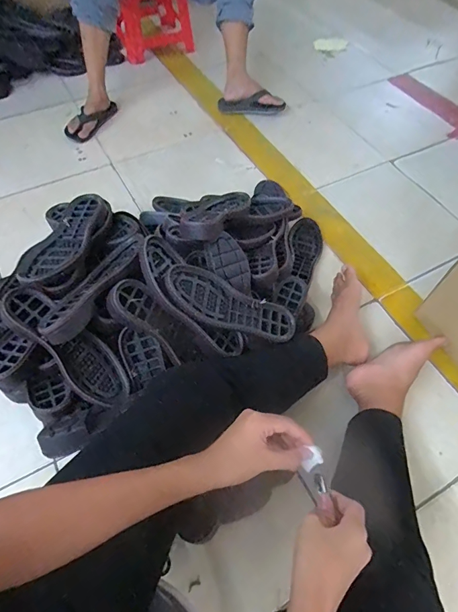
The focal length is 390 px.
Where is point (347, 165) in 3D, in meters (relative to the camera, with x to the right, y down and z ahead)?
(0.376, -0.444, 1.247)

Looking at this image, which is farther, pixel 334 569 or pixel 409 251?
pixel 409 251

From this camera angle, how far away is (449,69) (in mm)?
1537

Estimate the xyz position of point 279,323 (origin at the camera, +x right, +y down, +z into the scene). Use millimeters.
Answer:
(99, 33, 766)

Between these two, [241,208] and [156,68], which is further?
[156,68]

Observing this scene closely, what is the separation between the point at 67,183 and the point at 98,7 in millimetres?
478

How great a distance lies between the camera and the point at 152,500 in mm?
419

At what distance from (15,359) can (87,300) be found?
167 mm

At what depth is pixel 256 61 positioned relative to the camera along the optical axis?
1.511 m

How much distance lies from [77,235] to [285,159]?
75.0cm

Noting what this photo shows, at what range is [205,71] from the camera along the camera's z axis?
57.94 inches

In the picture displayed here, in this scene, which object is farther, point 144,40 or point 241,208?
point 144,40

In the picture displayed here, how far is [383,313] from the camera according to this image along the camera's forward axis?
0.943m

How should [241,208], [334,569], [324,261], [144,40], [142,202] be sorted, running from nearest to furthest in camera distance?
[334,569]
[241,208]
[324,261]
[142,202]
[144,40]

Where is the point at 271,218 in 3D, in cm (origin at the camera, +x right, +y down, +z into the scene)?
(10.0, -20.4, 92.0)

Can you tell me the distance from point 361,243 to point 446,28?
1.317 m

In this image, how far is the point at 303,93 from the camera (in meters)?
1.447

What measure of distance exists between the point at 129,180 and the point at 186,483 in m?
0.992

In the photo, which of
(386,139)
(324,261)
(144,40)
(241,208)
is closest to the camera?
(241,208)

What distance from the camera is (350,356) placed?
849 millimetres

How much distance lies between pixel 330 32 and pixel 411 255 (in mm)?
1212

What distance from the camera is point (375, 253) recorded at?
3.406 ft

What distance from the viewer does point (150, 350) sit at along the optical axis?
2.421ft
